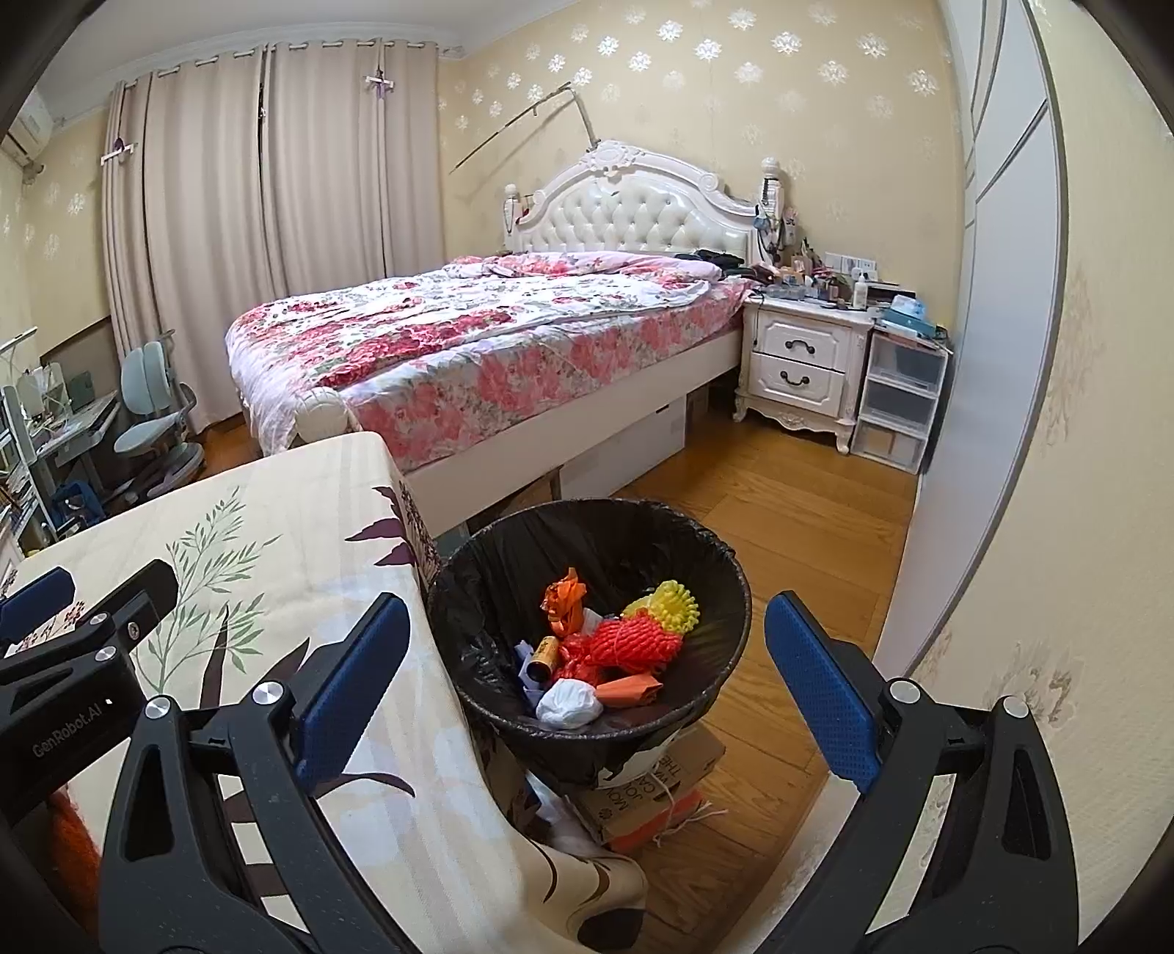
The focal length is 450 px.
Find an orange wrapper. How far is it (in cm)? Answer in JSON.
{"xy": [564, 597], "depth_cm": 43.2}
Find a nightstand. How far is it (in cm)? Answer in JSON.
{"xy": [800, 349], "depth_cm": 159.3}
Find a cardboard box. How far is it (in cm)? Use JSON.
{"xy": [613, 813], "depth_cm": 41.1}
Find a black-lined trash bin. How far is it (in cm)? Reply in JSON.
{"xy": [625, 548], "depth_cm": 48.3}
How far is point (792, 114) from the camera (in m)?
1.46
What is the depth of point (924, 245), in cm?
137.8
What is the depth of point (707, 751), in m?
0.47
